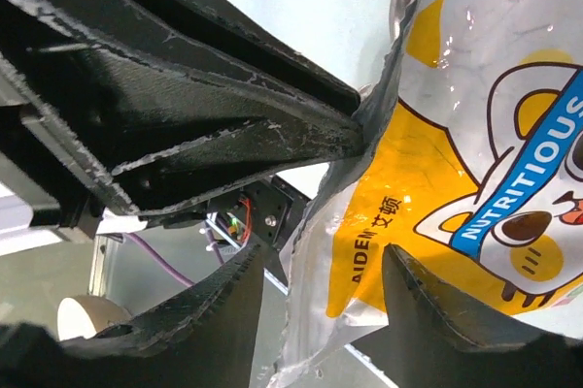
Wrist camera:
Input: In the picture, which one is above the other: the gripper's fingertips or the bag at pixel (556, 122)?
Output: In the picture, the bag at pixel (556, 122) is above the gripper's fingertips.
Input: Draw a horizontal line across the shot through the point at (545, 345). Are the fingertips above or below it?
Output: The fingertips appear above the point at (545, 345) in the shot.
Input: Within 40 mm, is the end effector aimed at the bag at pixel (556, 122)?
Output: No.
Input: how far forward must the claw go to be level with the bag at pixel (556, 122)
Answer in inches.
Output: Looks like 1.6 in.
